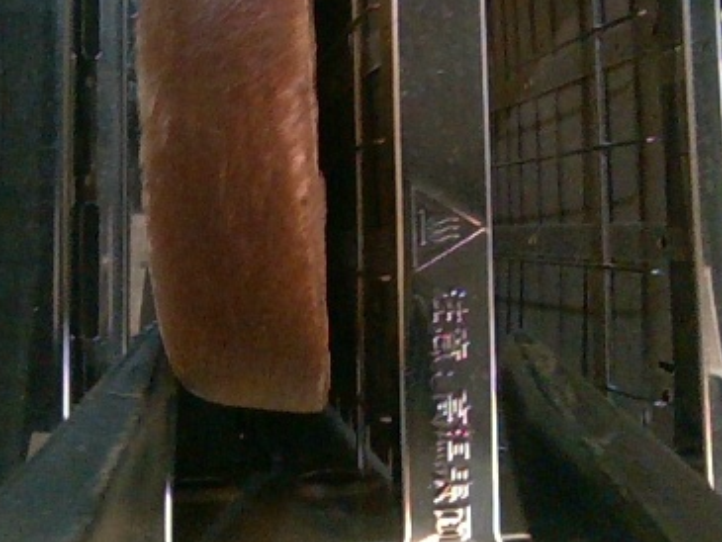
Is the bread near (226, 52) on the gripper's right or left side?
left
